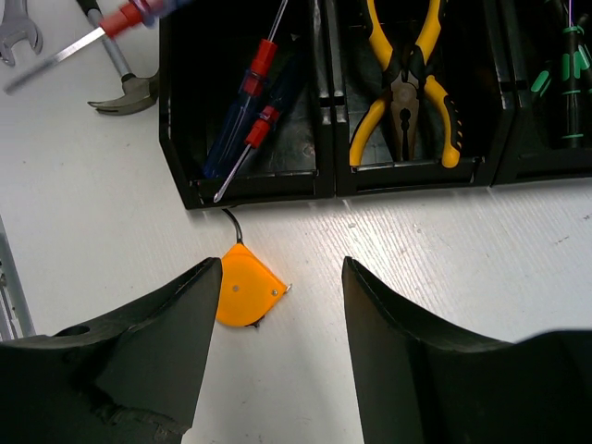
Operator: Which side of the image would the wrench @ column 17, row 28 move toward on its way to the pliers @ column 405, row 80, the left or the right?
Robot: Right
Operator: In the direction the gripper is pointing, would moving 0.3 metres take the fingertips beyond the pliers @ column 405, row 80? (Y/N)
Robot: Y
